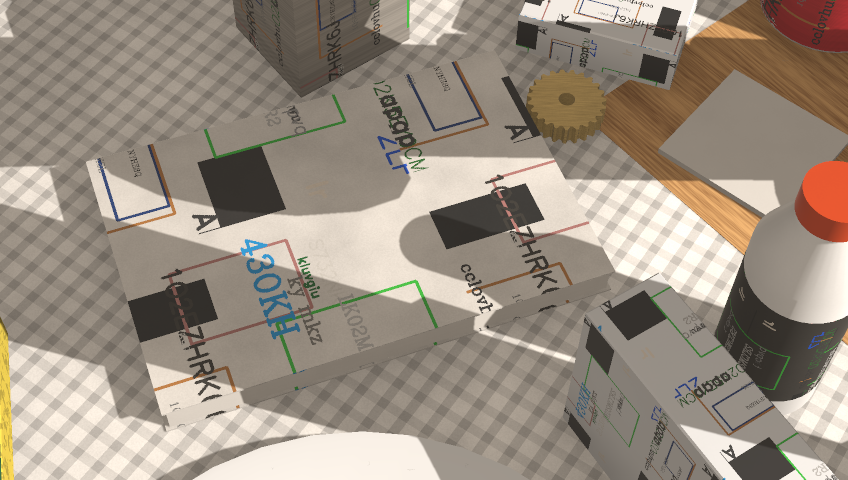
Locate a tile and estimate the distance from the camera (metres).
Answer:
(752, 144), 0.709 metres

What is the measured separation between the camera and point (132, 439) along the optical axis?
611 mm

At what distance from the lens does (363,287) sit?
25.16 inches

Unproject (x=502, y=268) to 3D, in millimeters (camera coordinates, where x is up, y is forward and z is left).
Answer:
(-14, 647, -38)

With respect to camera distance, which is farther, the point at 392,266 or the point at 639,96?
the point at 639,96

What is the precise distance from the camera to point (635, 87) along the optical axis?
0.735 meters

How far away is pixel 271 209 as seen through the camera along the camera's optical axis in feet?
2.179

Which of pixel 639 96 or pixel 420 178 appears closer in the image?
pixel 420 178

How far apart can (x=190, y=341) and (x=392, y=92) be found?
0.580 feet

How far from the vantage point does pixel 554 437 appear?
61.5 centimetres

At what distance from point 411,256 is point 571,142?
12.0 centimetres

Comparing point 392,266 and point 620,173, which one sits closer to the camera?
point 392,266

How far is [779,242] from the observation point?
543mm

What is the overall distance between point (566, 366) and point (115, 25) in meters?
0.321

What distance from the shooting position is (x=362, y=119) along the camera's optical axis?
0.698 metres

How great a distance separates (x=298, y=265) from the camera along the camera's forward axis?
0.646 metres

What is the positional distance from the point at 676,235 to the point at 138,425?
27.8 cm

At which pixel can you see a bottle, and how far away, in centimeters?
[793, 291], 54.3 centimeters

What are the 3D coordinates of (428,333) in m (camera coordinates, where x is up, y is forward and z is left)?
(-0.044, 0.632, -0.002)
